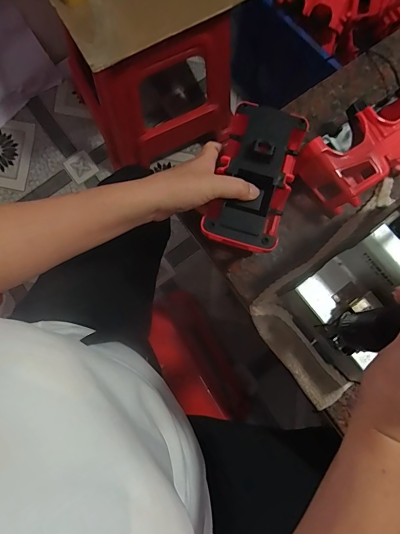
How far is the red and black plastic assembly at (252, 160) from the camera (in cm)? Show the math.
Edges: (270, 107), (231, 247)
Real size ≈ 15.2 cm
Apparent size = √((270 - 231)² + (247 - 107)²) = 145 px
Focal length ≈ 370 px
Distance from the camera = focal length × real size / apparent size = 370 × 15.2 / 145 = 38.8 cm
